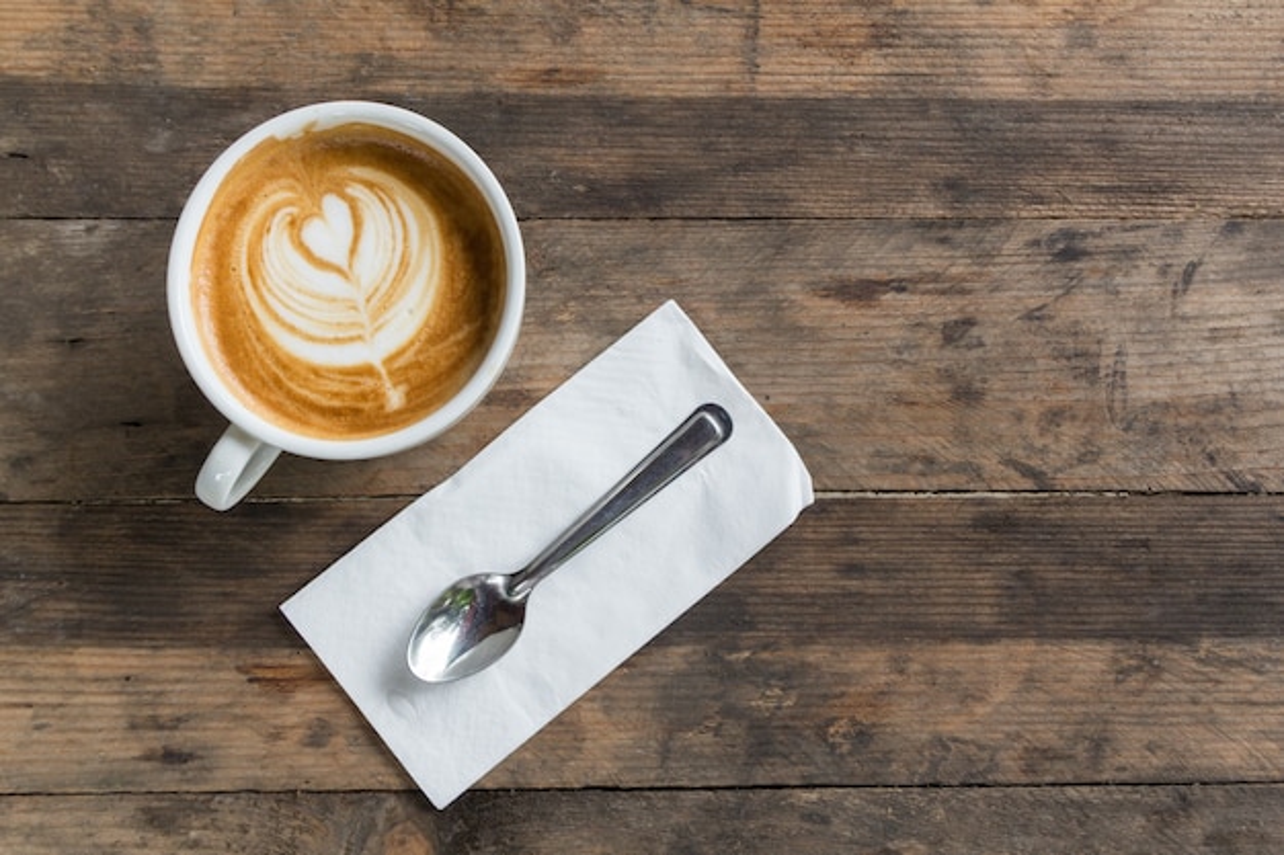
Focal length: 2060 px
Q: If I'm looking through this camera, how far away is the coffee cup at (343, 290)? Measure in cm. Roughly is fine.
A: 63 cm
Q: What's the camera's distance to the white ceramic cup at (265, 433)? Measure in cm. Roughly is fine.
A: 62 cm
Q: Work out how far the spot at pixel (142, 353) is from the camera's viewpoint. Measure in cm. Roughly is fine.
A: 69 cm
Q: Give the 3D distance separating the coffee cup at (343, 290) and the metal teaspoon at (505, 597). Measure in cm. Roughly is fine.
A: 12 cm
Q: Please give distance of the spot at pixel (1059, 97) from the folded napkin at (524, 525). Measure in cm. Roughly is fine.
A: 23 cm
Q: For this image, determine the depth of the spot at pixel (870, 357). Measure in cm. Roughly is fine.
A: 70 cm
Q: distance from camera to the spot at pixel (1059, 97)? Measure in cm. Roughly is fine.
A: 71 cm
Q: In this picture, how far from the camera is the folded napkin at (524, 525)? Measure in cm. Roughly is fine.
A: 69 cm
